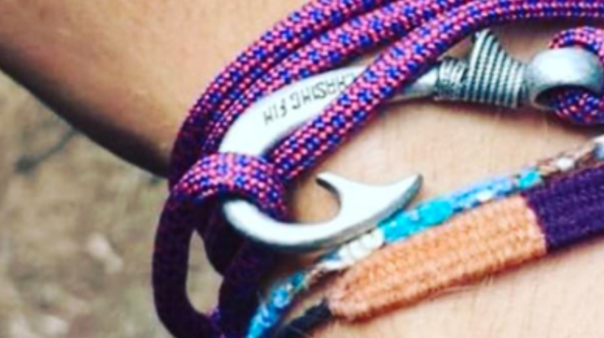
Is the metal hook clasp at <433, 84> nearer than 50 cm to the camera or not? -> yes
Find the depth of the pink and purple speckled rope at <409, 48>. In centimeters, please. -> 22.4 cm
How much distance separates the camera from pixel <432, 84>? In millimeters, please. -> 225 mm
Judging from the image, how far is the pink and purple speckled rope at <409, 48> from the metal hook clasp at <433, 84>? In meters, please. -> 0.005 m
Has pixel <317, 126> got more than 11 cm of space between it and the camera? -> yes
